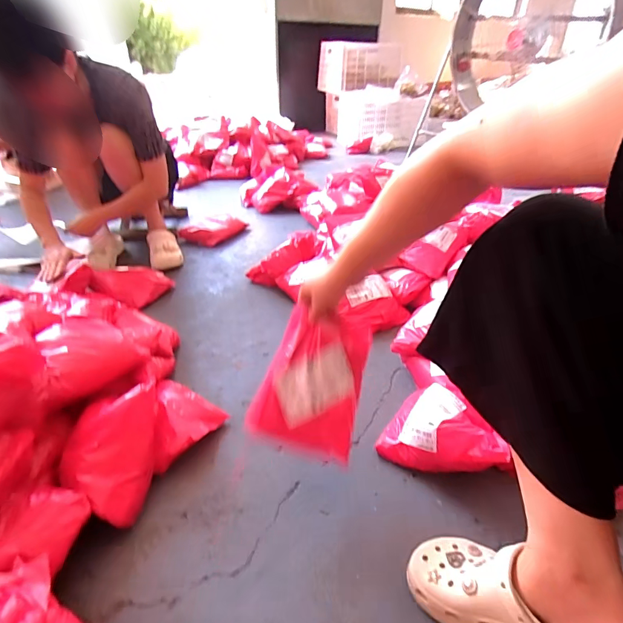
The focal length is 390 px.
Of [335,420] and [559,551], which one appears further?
[335,420]

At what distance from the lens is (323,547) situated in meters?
0.59

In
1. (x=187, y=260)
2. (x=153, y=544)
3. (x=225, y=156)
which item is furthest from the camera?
(x=225, y=156)

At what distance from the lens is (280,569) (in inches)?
21.97

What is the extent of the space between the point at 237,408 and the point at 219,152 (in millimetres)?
1950

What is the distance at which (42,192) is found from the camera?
117.5 cm

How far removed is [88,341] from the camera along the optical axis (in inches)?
27.67

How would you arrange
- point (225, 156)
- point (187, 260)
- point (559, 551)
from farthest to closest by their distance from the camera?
point (225, 156) → point (187, 260) → point (559, 551)

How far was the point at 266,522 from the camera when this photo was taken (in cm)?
61.9

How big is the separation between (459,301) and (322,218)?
3.944 ft

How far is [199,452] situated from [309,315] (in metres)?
0.34

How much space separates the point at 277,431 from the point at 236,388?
0.29m

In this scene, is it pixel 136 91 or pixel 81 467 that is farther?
pixel 136 91

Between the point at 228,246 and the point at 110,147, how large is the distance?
509 millimetres

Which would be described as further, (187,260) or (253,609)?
(187,260)

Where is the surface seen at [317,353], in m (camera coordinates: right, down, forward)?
(0.009, 0.066, 0.615)

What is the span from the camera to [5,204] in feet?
6.68

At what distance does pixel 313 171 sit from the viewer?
2.52m

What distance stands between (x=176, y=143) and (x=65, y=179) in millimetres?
1330

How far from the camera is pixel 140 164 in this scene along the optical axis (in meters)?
1.19

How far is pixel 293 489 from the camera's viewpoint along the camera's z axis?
26.06 inches

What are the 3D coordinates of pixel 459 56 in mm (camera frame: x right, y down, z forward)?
(844, -1454, 2249)

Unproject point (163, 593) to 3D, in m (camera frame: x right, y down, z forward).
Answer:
(-0.199, 0.378, 0.530)
